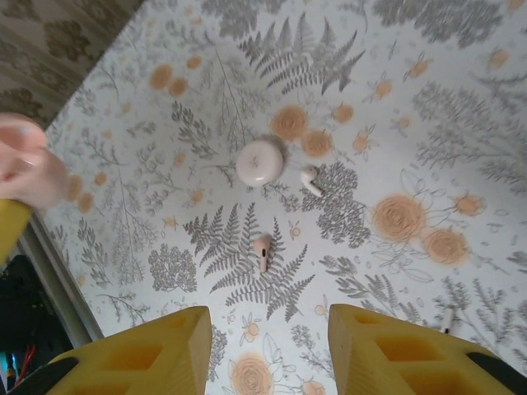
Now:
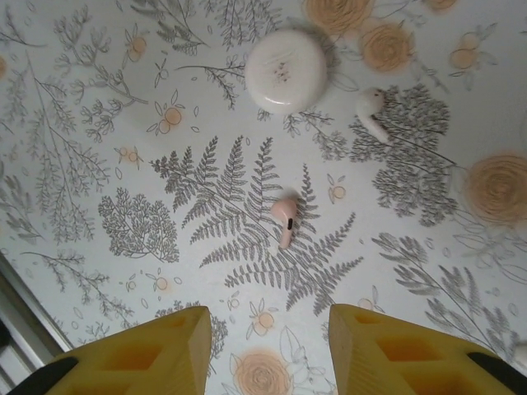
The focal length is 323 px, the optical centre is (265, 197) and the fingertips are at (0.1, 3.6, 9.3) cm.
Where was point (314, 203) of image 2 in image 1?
[281, 240]
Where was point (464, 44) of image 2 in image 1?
[360, 137]
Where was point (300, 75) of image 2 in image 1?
[265, 162]
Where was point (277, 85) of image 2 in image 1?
[252, 170]
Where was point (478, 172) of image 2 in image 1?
[380, 209]
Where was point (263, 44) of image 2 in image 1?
[245, 148]
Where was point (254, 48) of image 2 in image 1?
[240, 151]
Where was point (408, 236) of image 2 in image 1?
[342, 256]
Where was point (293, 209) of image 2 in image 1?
[266, 244]
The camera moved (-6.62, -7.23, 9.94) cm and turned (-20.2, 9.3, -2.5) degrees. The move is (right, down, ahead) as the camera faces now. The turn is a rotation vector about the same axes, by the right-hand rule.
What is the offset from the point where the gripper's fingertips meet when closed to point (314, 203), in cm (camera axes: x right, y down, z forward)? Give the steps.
Match in image 1: (281, 240)
Lens distortion: small
Without the rotation = (281, 240) rotated by (20.2, -9.3, 2.5) degrees = (228, 124)
Disparity in x = 228 - 314 = -86 px
Pixels from centre = 228 - 265 = -37 px
Depth = (focal length * move right - pixels from centre * move ahead) / disparity = (323 * (-6.62) - (-37) * 9.94) / (-86) = (-2138.26 - (-367.78)) / (-86) = -1770.48 / (-86) = 20.6 cm
Right of the camera = (x - centre x) * depth / focal length = (314 - 265) * 20.6 / 323 = 3.1 cm
Down from the camera = (y - centre y) * depth / focal length = (203 - 197) * 20.6 / 323 = 0.4 cm
From the fingertips = (right, down, depth) - fingertips = (3.1, 0.4, 20.6) - (0.1, 3.6, 9.3) = (3.0, -3.2, 11.3) cm
If I closed now, would that point be between the fingertips? no
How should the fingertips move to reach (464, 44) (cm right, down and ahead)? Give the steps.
Match in image 1: (360, 137)
Lens distortion: small
Without the rotation = (360, 137) rotated by (20.2, -9.3, 2.5) degrees = (319, 14)
Disparity in x = 319 - 464 = -145 px
Pixels from centre = 319 - 265 = 54 px
Depth = (focal length * move right - pixels from centre * move ahead) / disparity = (323 * (-6.62) - 54 * 9.94) / (-145) = (-2138.26 - 536.76) / (-145) = -2675.02 / (-145) = 18.4 cm
Right of the camera: about 11.5 cm
Down from the camera: about -8.9 cm
From the fingertips = (right, down, depth) - fingertips = (11.5, -8.9, 18.4) - (0.1, 3.6, 9.3) = (11.4, -12.5, 9.1) cm
If I closed now, would that point be between the fingertips? no
